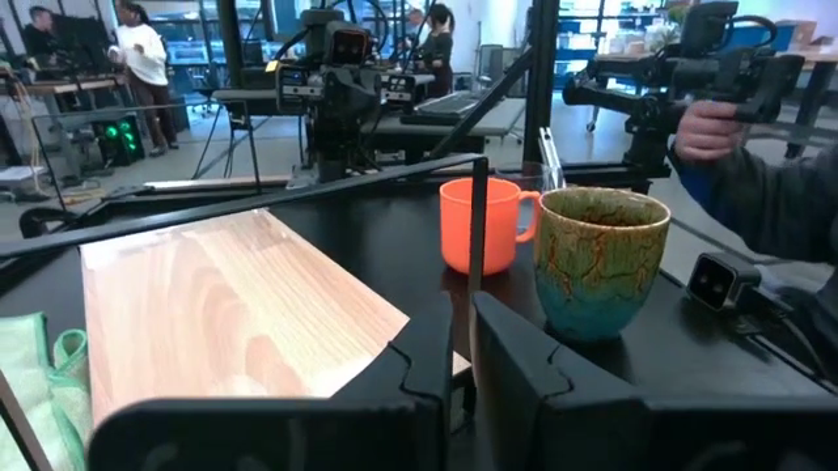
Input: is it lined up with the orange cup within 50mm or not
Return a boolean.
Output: false
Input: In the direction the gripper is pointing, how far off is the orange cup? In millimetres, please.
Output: Still 367mm.
